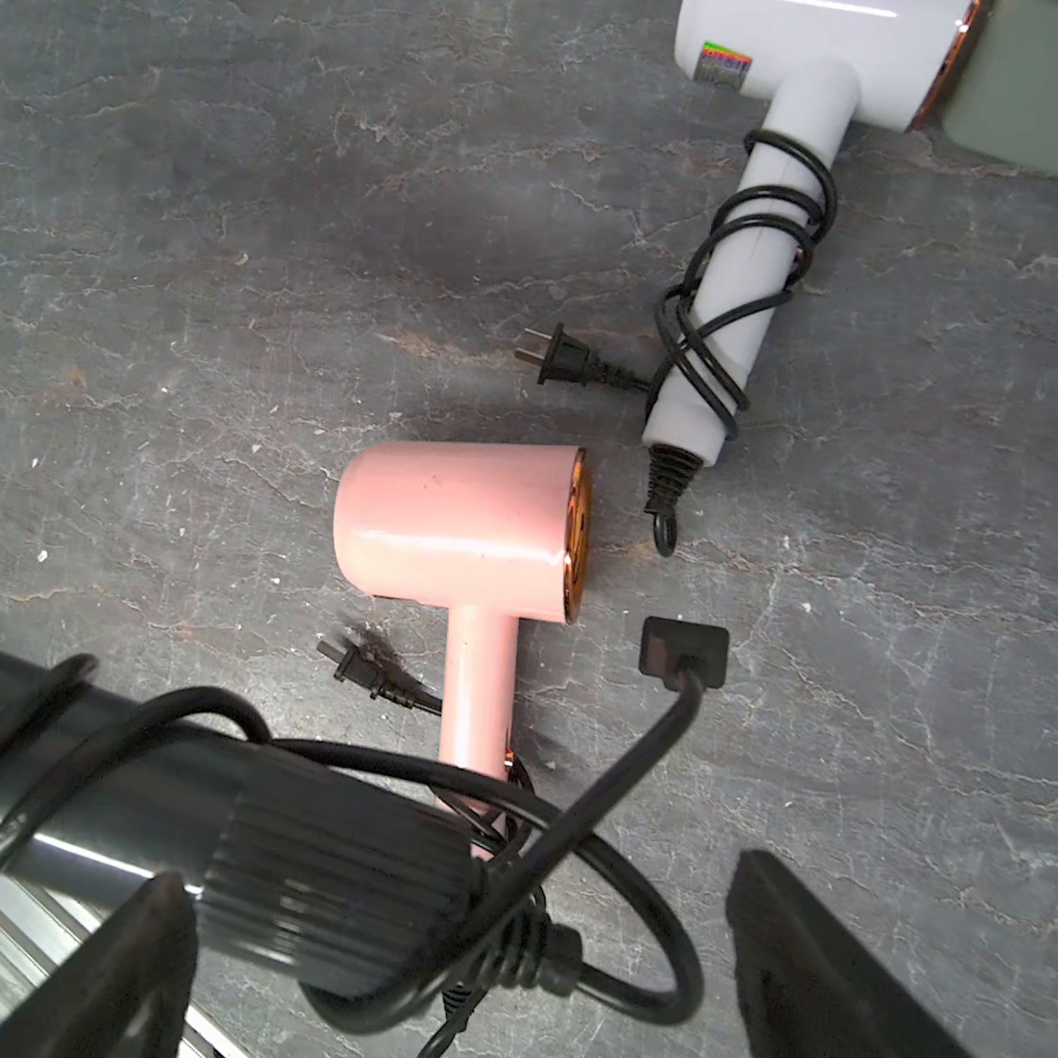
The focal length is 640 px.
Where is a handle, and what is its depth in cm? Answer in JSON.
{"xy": [480, 633], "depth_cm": 29.7}
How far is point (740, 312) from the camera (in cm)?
27.0
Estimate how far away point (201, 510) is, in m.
0.393
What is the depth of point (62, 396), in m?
0.428
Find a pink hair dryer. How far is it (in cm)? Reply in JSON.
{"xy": [460, 521], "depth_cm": 27.7}
